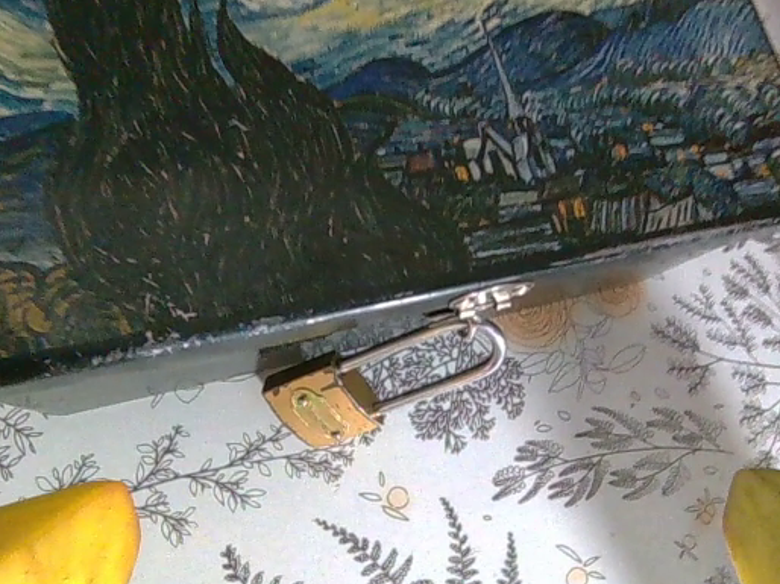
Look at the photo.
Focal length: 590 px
vertical error from the tool axis to the painted box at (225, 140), wrist view (centimetres; use signs: + is down): -4.5
lateral move to align with the small brass padlock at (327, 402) (centimetres; count left as positive): +2.9
end effector lateral offset to the painted box (centimetres; use signs: + is left): +4.3
axial distance tip to the painted box (centimetres): 5.8
